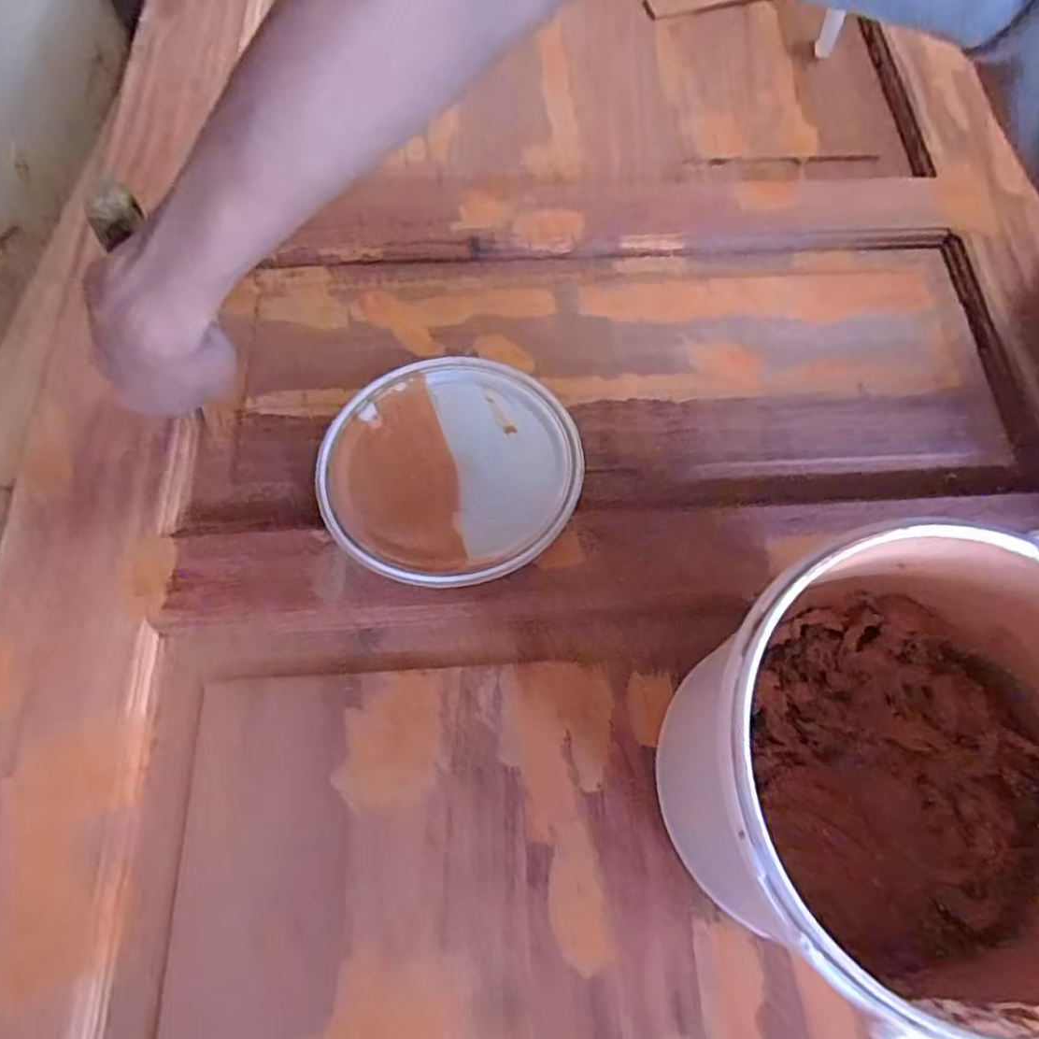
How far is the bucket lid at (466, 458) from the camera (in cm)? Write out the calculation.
Edges: (315, 471), (585, 471)
Real size ≈ 18.5 cm
Apparent size = 585 - 315 = 270 px
Focal length ≈ 680 px
Distance = focal length × real size / apparent size = 680 × 18.5 / 270 = 46.6 cm
